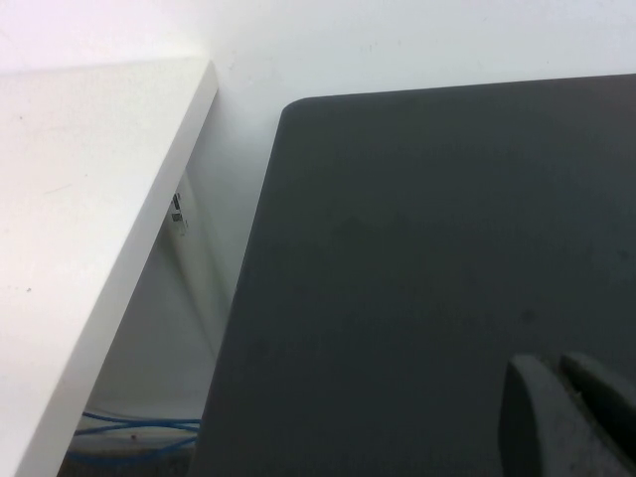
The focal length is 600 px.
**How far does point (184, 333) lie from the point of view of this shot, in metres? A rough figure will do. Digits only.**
0.85

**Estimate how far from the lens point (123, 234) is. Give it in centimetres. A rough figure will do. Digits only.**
45

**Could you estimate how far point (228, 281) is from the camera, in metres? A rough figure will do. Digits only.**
0.84

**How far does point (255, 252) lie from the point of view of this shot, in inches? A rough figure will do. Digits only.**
18

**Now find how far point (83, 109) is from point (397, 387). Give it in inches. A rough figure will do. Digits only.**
17

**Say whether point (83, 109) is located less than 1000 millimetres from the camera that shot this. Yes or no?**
yes

